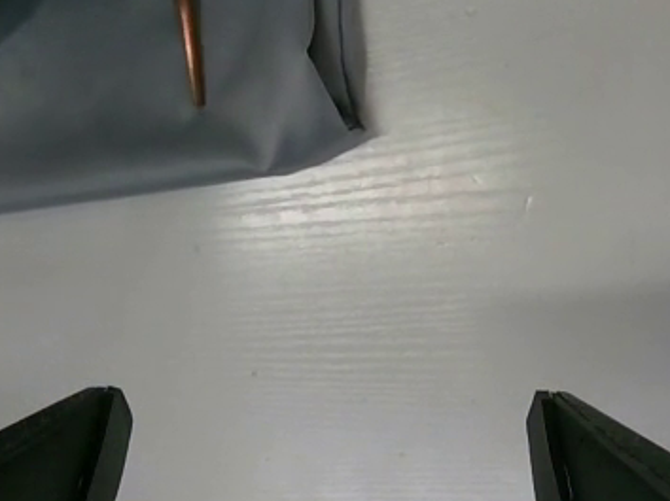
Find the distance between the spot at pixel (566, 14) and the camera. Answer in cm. 27.3cm.
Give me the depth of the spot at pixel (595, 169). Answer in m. 0.273m.
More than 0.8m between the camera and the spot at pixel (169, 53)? No.
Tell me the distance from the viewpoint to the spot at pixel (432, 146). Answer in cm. 29.6cm.
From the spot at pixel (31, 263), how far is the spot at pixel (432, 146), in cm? 21.5cm.
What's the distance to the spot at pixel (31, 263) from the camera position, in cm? 37.9cm.
